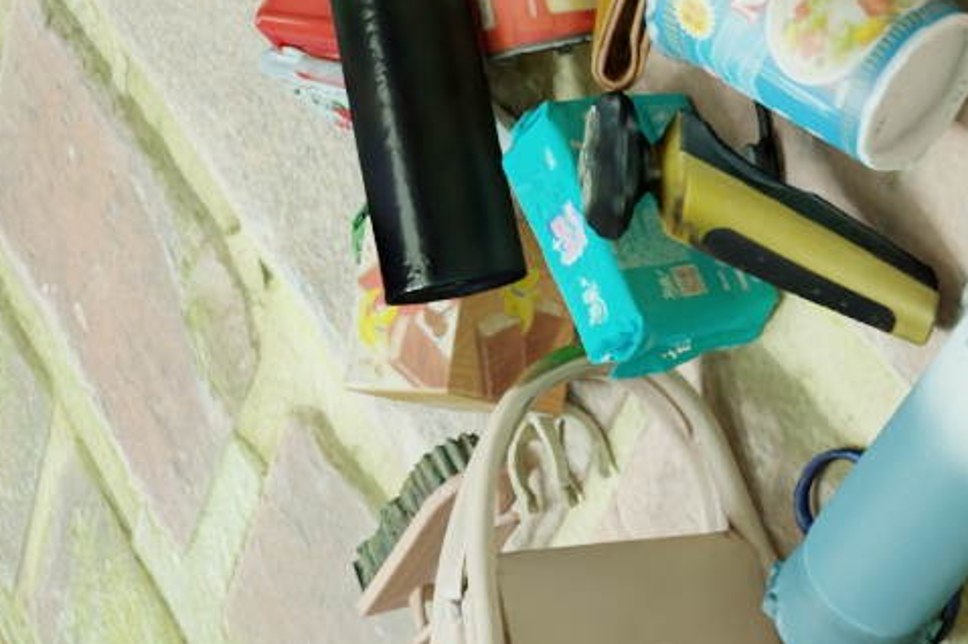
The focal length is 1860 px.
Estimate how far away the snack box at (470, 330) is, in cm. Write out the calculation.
Opposite edges: (348, 335), (575, 335)
Actual size ≈ 11.7 cm
Size in the image = 575 - 348 = 227 px
Depth = focal length * actual size / size in the image = 1860 * 11.7 / 227 = 95.9 cm
